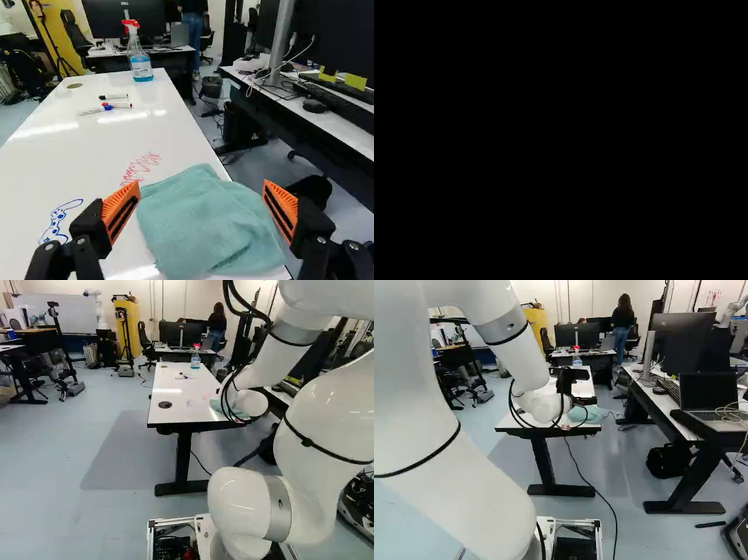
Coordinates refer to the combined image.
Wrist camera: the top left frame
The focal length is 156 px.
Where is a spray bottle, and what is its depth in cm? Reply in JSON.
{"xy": [141, 66], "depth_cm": 81.4}
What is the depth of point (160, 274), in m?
0.220
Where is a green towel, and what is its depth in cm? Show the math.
Pixel: (206, 223)
Edge pixels: (184, 169), (227, 275)
Apparent size = sqrt((227 - 184)^2 + (275 - 169)^2) = 114 px
Real size: about 19.7 cm
Depth = focal length * real size / apparent size = 156 * 19.7 / 114 = 27.0 cm
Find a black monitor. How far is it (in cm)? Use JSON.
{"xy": [109, 19], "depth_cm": 153.8}
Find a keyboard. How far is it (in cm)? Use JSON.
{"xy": [353, 109], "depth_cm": 55.9}
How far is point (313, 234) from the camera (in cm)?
10.8
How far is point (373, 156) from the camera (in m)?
0.409
